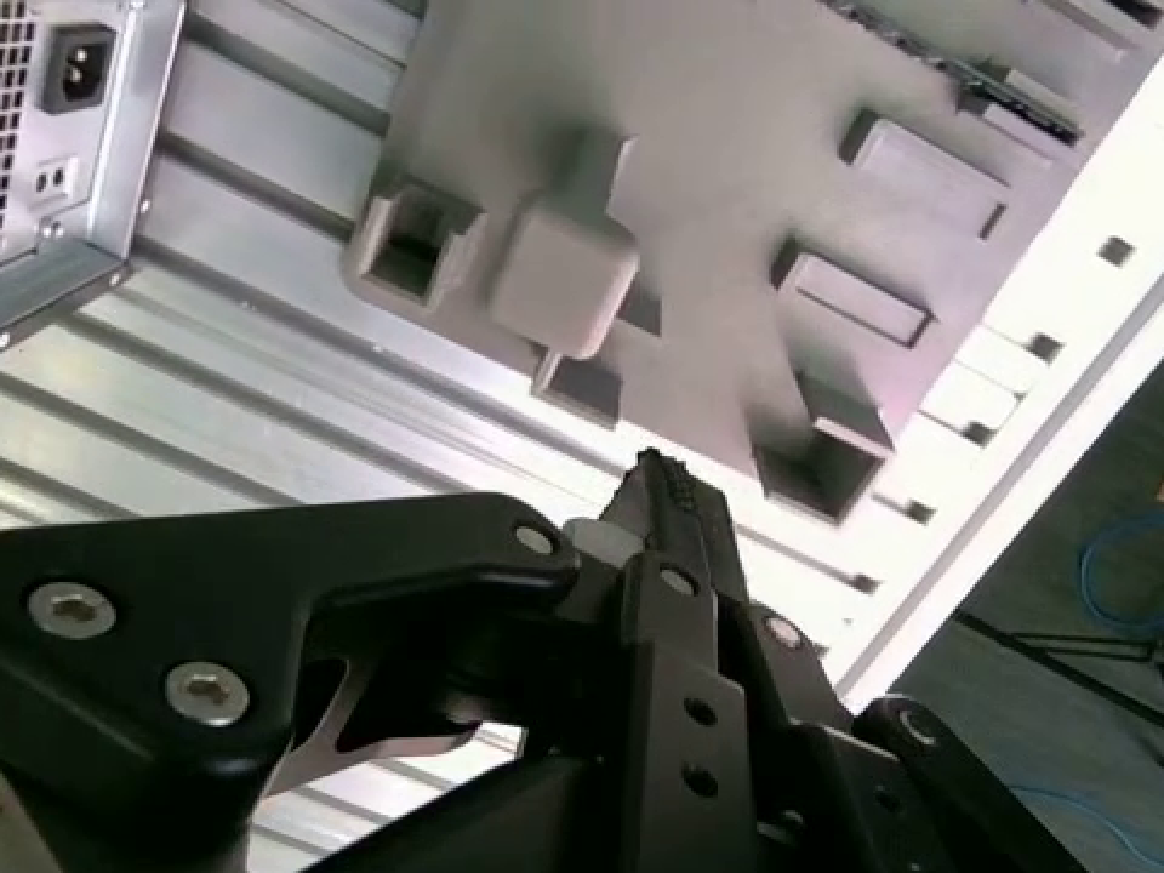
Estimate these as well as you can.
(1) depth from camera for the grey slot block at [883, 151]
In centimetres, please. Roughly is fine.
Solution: about 31 cm
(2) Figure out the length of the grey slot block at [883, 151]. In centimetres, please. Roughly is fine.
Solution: about 6 cm
